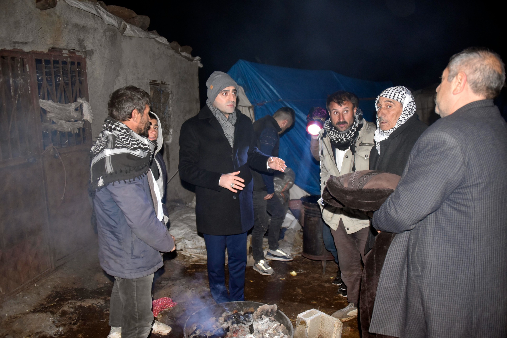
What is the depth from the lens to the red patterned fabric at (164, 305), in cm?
356.1
